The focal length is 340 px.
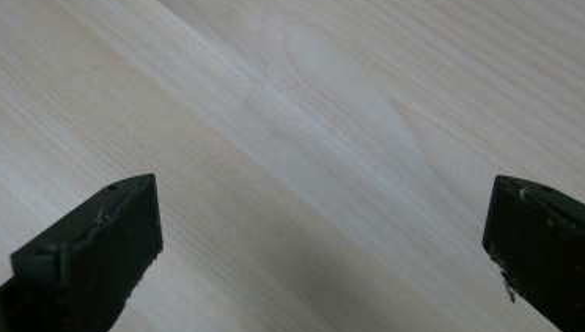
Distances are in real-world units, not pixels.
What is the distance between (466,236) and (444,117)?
60 mm

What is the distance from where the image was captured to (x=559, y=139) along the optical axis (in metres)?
0.176

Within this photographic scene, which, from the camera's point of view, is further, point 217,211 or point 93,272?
point 217,211

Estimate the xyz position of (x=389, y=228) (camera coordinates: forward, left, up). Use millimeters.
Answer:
(158, -45, -29)

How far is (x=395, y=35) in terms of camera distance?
18.7cm

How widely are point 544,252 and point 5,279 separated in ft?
0.625

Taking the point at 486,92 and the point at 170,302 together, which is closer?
the point at 170,302

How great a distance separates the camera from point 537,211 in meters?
0.074

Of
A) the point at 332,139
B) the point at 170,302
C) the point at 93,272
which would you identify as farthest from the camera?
the point at 332,139

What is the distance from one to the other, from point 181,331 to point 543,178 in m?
0.185

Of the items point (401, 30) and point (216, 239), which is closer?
point (216, 239)

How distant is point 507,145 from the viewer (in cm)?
17.3

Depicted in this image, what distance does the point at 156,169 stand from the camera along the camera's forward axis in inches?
6.28

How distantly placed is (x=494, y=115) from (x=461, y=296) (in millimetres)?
93

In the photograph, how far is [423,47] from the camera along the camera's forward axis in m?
0.186

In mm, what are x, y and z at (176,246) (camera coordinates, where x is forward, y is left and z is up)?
(151, 51, -35)

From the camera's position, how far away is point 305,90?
175mm

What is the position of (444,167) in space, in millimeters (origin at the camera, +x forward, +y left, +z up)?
(168, -75, -1)

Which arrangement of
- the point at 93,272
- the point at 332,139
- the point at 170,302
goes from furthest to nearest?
1. the point at 332,139
2. the point at 170,302
3. the point at 93,272

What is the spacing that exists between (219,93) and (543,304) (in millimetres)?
149

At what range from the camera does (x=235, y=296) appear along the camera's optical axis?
0.147 metres

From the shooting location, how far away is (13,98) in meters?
0.165

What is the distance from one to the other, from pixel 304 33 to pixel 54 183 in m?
0.143
